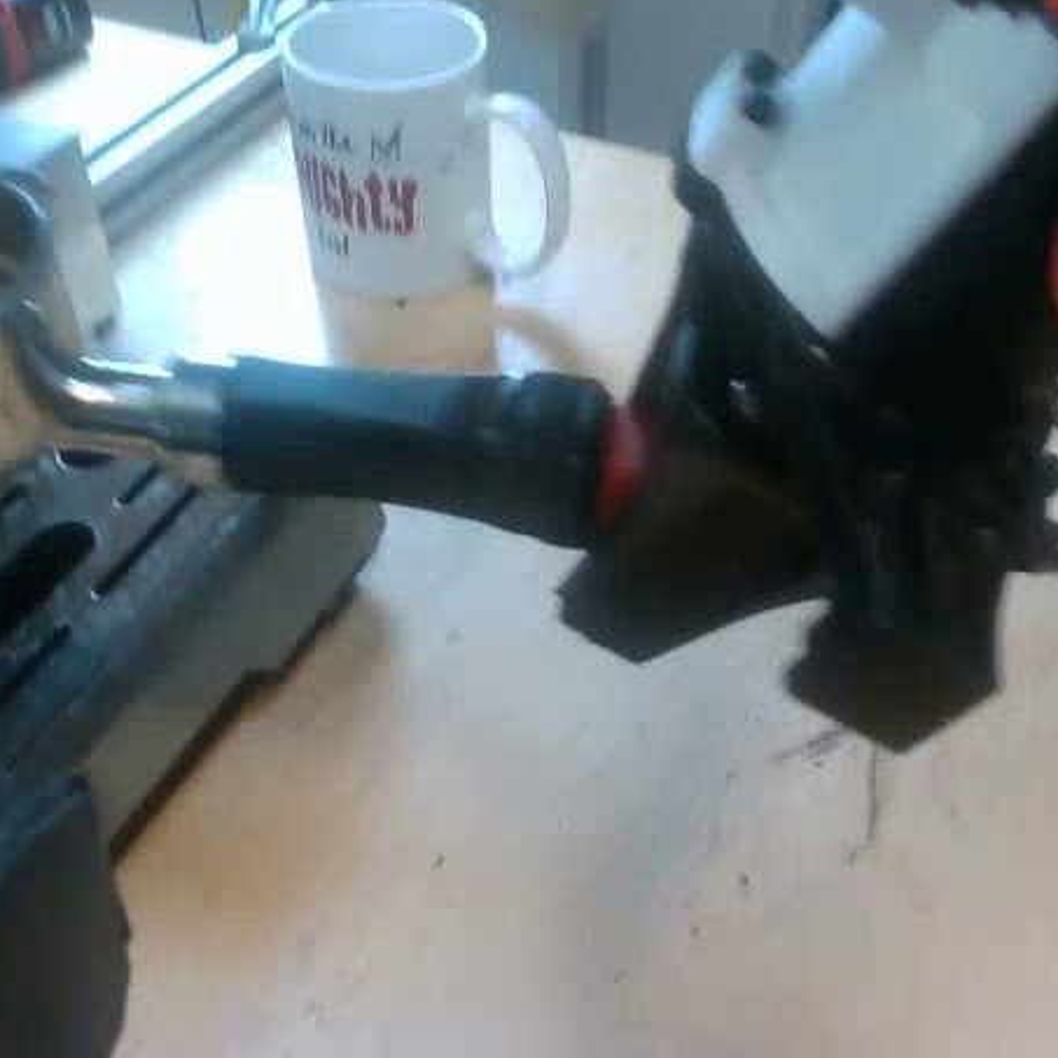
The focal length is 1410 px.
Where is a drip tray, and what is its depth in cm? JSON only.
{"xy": [54, 615], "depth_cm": 38.5}
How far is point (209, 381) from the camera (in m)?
0.282
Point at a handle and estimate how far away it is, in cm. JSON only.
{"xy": [505, 451], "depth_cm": 25.6}
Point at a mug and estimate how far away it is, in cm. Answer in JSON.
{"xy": [391, 101], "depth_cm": 52.9}
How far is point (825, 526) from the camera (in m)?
0.205
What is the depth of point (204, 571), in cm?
39.8
